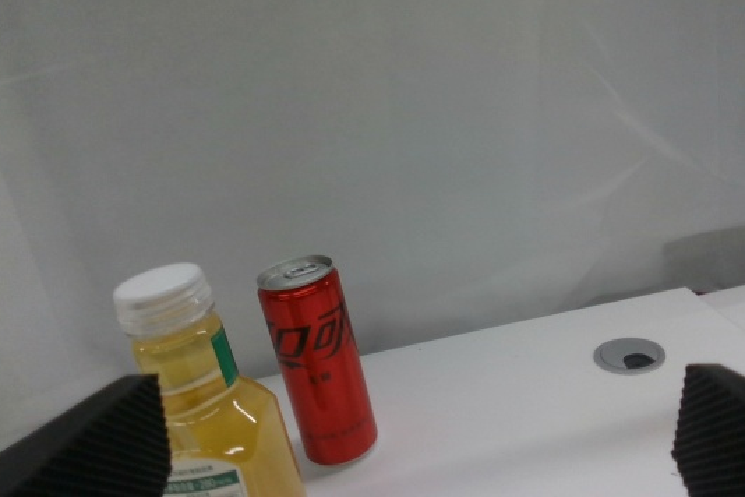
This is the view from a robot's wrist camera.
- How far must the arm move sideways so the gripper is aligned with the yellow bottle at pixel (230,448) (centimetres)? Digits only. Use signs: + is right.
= -8.4
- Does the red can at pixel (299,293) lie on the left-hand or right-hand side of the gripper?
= left
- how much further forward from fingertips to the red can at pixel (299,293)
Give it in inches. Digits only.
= 10.9
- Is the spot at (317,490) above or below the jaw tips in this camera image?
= below
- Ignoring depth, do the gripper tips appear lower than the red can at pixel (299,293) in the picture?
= yes
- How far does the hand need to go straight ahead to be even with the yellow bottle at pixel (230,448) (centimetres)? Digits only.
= 13.7
